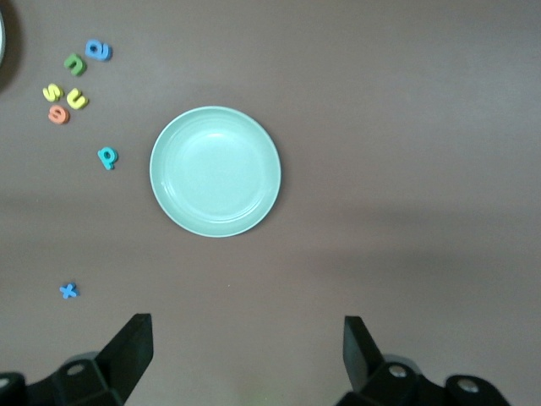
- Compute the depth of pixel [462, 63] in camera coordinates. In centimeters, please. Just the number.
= 47.7
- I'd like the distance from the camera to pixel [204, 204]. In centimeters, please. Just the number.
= 52.2
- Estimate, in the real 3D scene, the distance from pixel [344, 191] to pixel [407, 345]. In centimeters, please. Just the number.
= 30.2
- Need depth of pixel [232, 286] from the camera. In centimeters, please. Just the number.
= 55.8
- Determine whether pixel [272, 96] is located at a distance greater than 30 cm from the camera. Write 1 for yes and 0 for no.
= 1
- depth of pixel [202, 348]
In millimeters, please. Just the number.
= 584
